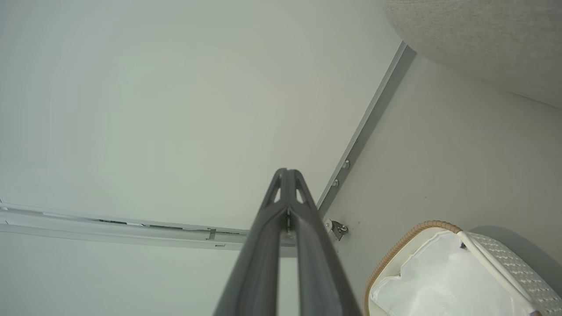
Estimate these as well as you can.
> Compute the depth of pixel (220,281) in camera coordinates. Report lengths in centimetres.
71.0 cm
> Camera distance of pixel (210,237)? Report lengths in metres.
0.858 m
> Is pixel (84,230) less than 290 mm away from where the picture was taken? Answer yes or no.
no
